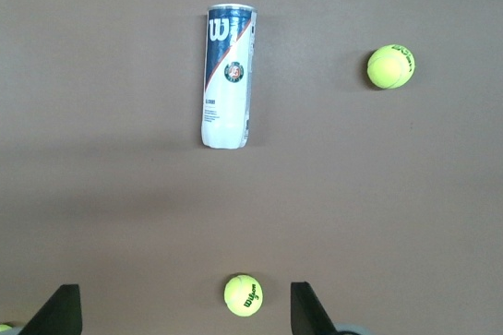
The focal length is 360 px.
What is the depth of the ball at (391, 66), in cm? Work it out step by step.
Actual size: about 6.4 cm
Endpoints: (391, 45), (391, 88)
Size in the image = 88 - 45 = 43 px
Depth = focal length * actual size / size in the image = 360 * 6.4 / 43 = 53.6 cm
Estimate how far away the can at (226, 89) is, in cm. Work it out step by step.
Actual size: about 20.9 cm
Endpoints: (223, 147), (232, 4)
Size in the image = sqrt((232 - 223)^2 + (147 - 4)^2) = 143 px
Depth = focal length * actual size / size in the image = 360 * 20.9 / 143 = 52.6 cm
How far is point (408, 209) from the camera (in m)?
0.637
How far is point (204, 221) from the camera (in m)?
0.642
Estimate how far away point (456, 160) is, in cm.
61.8
